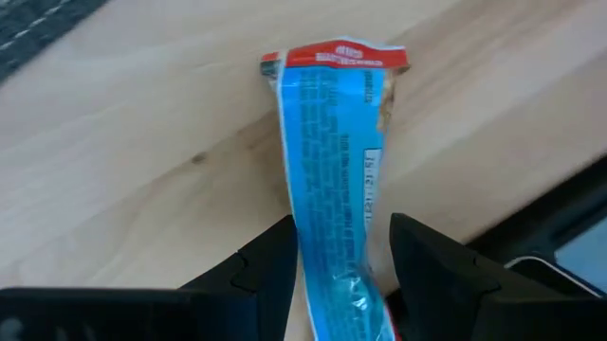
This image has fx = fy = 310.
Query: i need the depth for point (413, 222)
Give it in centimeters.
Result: about 9.4 cm
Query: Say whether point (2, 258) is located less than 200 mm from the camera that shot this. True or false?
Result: true
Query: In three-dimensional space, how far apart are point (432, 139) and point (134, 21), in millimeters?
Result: about 110 mm
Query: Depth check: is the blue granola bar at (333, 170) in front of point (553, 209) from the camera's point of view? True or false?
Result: true
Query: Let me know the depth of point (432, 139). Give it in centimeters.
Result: about 12.2 cm
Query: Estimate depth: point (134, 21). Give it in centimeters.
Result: about 9.0 cm
